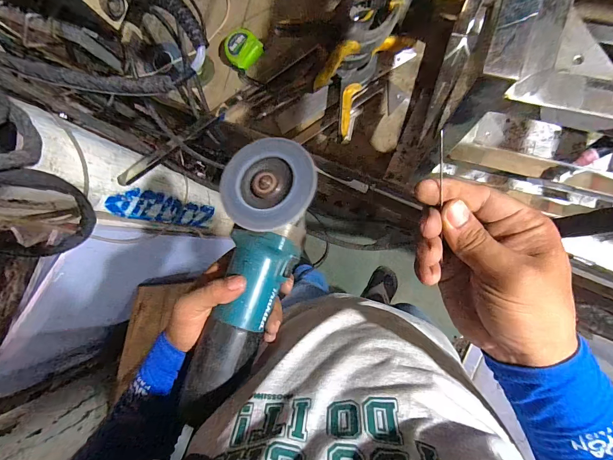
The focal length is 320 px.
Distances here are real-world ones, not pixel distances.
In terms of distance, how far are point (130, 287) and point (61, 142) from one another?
0.56m

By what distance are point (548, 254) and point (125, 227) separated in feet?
3.17

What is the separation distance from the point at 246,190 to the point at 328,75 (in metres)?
0.32

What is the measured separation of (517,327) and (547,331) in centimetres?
2.1

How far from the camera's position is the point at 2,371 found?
80.9 centimetres

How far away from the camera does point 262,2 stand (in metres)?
0.67

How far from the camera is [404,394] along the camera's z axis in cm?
25.0

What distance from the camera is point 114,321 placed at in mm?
1042

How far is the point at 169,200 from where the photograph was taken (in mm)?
926

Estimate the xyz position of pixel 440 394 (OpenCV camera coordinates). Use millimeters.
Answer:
(110, 136, 258)

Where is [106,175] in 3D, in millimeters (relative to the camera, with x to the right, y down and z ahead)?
(-438, -117, 718)

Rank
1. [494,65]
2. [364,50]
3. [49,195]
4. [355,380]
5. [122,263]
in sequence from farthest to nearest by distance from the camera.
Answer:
[122,263], [49,195], [364,50], [355,380], [494,65]

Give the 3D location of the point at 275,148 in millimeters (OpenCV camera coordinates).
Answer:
(-31, -82, 331)

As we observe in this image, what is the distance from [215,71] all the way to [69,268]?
61.2 cm

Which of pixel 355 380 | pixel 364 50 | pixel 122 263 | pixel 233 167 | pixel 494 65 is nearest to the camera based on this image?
pixel 494 65

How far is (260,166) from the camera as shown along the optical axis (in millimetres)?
332

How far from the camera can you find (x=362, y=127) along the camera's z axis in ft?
2.05

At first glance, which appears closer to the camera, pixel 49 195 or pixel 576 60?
pixel 576 60

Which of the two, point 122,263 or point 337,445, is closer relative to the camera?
point 337,445

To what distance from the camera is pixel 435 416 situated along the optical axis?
236mm

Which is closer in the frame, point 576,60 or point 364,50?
point 576,60

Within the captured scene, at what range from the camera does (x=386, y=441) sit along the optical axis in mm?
219

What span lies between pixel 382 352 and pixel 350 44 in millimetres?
484
